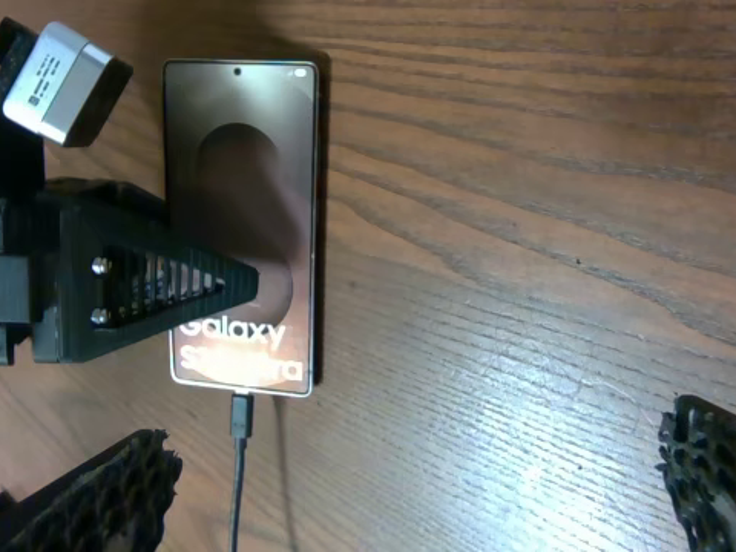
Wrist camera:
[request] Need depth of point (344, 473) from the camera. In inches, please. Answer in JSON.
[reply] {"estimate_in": 10.2}
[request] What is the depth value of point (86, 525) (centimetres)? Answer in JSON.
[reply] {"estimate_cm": 7.3}
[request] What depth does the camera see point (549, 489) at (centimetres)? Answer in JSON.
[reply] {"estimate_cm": 19.3}
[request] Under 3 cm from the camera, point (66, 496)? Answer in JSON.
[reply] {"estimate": false}
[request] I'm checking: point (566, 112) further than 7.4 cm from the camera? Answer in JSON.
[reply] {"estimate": true}
